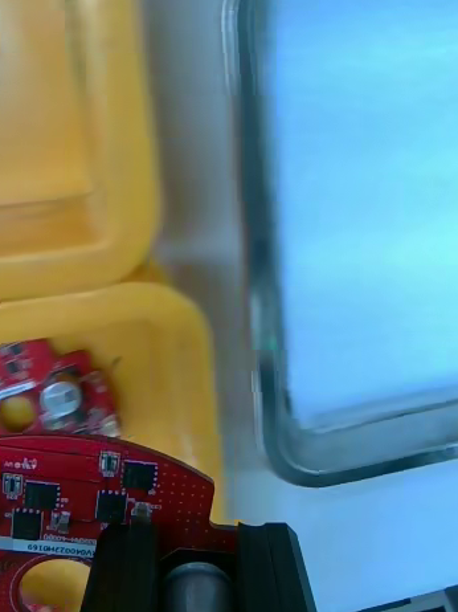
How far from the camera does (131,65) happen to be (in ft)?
0.487

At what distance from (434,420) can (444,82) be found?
6.96 inches

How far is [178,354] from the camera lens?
18.7 cm

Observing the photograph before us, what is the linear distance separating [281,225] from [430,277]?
0.088 m

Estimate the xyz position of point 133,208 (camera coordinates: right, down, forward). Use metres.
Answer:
(-0.031, -0.031, 0.164)

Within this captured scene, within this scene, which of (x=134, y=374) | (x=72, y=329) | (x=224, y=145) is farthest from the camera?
(x=134, y=374)

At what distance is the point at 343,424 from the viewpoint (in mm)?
296

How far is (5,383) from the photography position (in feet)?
0.789

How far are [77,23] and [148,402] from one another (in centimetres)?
17.5

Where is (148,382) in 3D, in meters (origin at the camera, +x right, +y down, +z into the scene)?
(-0.041, 0.039, 0.263)

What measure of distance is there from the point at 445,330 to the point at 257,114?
0.161m

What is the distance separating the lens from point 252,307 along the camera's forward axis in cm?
24.6

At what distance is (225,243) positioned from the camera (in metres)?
0.246

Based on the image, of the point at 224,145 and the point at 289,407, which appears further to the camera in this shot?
the point at 289,407

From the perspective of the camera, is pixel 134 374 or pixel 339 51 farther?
pixel 134 374

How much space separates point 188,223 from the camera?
0.238 m

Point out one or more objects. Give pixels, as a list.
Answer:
- round red circuit board (56,506)

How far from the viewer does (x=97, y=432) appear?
9.91 inches
